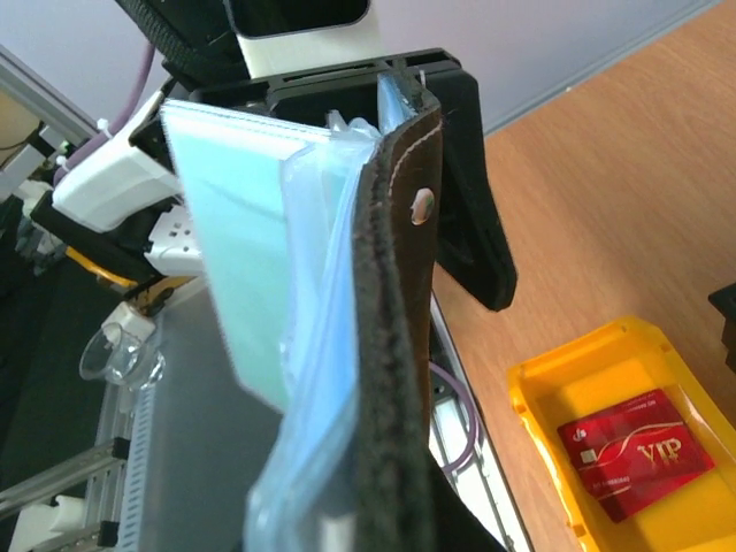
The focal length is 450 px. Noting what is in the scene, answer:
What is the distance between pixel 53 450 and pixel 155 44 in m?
2.611

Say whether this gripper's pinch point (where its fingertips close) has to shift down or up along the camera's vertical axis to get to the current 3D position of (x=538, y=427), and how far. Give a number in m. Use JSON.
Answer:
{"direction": "down", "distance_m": 0.084}

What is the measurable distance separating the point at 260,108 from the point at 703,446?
1.269 feet

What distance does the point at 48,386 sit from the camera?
8.248ft

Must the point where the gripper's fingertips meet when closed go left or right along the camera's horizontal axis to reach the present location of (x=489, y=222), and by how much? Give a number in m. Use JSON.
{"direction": "right", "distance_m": 0.035}

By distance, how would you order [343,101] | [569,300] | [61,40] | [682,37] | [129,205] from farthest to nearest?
[682,37], [61,40], [569,300], [129,205], [343,101]

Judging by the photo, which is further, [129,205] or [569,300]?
[569,300]

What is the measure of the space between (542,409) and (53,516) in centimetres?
69.0

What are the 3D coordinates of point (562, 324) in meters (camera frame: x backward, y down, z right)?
(-0.449, 0.052, 0.197)

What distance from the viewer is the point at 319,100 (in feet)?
0.490

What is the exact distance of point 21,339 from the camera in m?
3.019

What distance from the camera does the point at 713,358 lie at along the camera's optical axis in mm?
372

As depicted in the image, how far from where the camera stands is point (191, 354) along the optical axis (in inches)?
27.88

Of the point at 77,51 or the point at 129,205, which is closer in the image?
the point at 129,205

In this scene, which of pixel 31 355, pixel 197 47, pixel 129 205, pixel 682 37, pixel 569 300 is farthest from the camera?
pixel 31 355

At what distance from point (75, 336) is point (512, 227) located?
9.454ft

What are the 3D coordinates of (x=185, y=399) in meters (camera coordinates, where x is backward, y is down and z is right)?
(-0.662, 0.187, -0.263)

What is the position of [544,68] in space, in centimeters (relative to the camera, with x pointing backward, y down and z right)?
(-65.9, -30.0, 26.4)

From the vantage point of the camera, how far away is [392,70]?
0.499 ft

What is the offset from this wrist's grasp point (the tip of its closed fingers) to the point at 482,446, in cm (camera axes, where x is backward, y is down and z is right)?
(-33.2, 13.1, 11.1)

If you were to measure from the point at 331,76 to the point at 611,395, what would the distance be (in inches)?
14.65

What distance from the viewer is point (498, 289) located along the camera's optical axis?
129mm

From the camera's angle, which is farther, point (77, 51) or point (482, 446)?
point (77, 51)

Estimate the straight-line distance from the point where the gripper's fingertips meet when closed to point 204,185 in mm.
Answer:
66

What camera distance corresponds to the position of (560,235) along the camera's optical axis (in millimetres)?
502

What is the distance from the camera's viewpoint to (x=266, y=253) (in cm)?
10.7

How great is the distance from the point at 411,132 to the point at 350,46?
0.088m
